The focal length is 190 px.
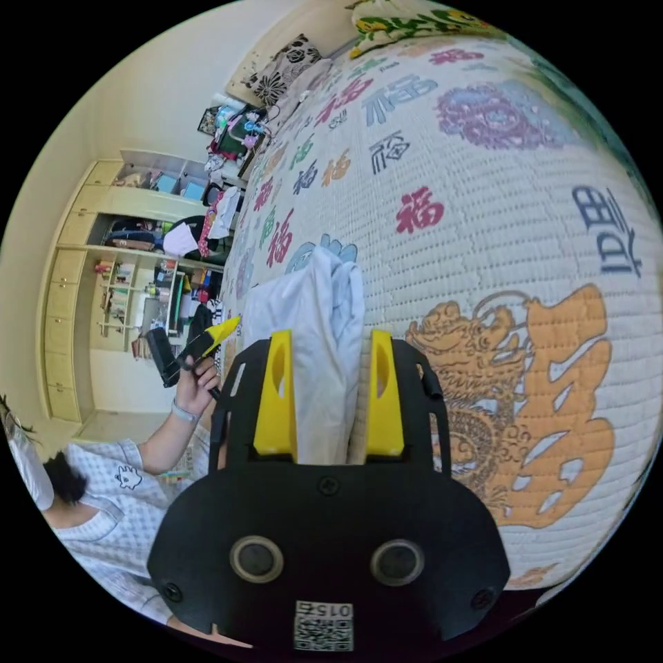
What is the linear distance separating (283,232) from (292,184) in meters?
0.137

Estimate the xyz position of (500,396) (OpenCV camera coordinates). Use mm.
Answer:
(105, 37, 90)

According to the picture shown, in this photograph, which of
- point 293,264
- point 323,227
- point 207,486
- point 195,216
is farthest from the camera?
point 195,216

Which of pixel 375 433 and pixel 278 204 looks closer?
pixel 375 433

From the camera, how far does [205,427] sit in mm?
528

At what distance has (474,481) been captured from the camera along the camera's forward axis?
3.48 inches

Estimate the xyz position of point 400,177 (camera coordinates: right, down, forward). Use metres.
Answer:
(0.073, -0.165, 0.157)

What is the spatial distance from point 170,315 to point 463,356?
276.7 centimetres

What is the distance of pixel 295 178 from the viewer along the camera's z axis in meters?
0.349

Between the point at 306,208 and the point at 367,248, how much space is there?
0.604 feet

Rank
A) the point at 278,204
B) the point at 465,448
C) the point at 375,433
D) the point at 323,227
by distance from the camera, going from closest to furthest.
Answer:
the point at 375,433
the point at 465,448
the point at 323,227
the point at 278,204

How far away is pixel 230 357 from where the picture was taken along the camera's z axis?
0.585 metres

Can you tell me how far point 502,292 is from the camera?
9.4 cm

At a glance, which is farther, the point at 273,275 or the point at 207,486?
the point at 273,275

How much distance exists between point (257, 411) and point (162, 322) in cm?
277.0

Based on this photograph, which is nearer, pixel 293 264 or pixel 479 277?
pixel 479 277

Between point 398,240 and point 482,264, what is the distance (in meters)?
0.078

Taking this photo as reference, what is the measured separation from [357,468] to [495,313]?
12.1cm

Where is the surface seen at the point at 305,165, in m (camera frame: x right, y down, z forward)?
(-0.053, -0.366, 0.324)

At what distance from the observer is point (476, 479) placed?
0.088m

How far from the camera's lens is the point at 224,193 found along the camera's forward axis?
1.272 m

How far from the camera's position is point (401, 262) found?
0.511ft

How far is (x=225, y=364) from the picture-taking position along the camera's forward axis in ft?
2.088
